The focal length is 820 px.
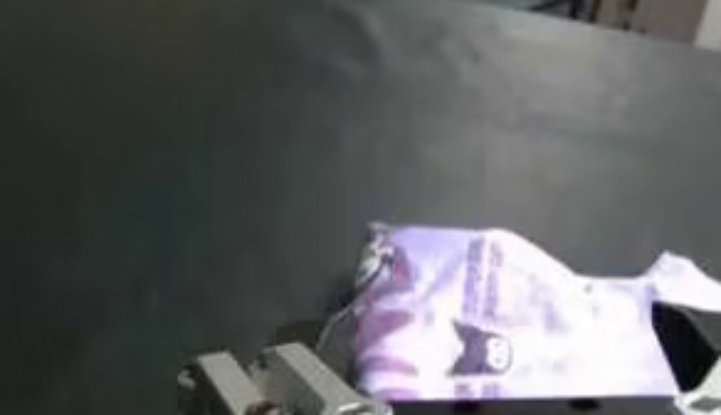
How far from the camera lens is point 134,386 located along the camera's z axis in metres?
0.29

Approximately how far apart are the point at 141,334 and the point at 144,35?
0.24m

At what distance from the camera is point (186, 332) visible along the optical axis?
312 millimetres

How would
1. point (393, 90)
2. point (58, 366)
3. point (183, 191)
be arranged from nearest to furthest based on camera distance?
point (58, 366) < point (183, 191) < point (393, 90)

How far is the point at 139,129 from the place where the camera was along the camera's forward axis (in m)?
0.41

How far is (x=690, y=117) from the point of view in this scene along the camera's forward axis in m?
0.51

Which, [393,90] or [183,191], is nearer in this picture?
[183,191]

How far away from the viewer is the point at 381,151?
426 millimetres

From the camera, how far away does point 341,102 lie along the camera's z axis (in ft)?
1.52

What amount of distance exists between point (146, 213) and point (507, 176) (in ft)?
0.59

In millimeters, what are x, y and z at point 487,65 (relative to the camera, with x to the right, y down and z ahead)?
(85, -94, 526)

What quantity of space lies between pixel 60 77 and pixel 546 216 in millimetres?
262

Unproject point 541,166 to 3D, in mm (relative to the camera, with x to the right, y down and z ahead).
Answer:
(99, -22, 435)

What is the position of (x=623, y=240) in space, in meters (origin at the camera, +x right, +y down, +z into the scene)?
(0.130, 0.017, 0.390)

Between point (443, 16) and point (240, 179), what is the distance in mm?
258

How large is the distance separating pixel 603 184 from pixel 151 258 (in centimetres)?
23.4

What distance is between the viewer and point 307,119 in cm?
44.4

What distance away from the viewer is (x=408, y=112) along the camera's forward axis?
1.519 ft

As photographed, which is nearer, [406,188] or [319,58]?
[406,188]

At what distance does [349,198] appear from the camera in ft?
1.28

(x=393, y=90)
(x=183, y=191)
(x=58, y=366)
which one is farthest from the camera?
(x=393, y=90)

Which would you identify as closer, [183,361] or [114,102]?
[183,361]

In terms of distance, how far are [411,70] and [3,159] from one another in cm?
23.5
